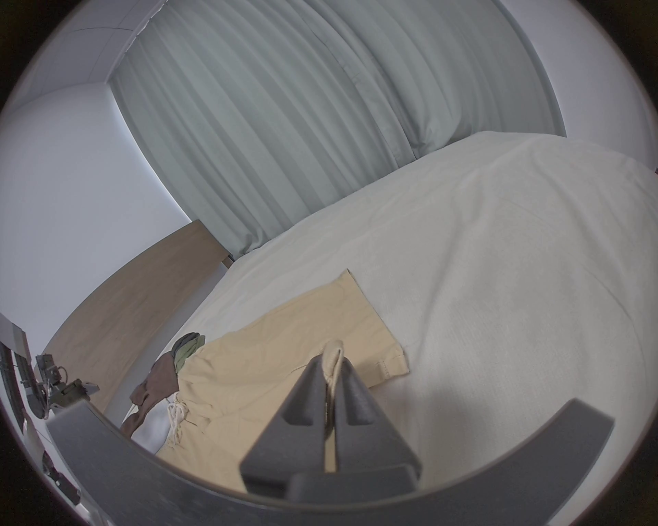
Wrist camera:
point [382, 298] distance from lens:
0.238 meters
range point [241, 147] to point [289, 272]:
0.932 meters
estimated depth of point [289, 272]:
0.516 meters
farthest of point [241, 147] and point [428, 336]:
Point [241, 147]
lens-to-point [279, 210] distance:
1.148 meters
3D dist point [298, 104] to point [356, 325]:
1.115 meters
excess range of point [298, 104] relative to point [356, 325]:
0.546 meters
